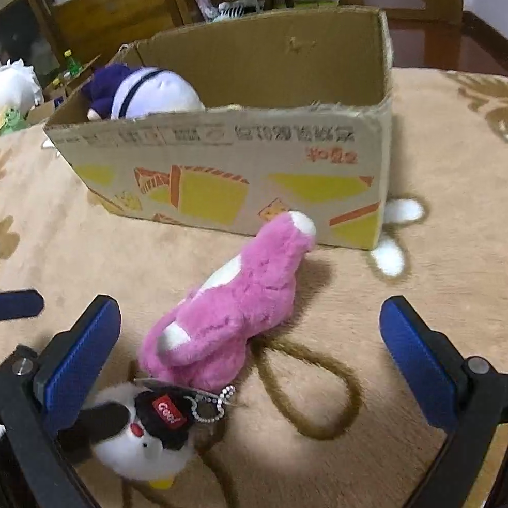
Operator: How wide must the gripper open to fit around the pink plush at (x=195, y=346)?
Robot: 4.0 cm
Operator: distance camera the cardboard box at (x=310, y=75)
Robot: 25.9 cm
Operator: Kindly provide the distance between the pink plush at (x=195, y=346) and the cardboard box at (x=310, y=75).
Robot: 23.2 cm
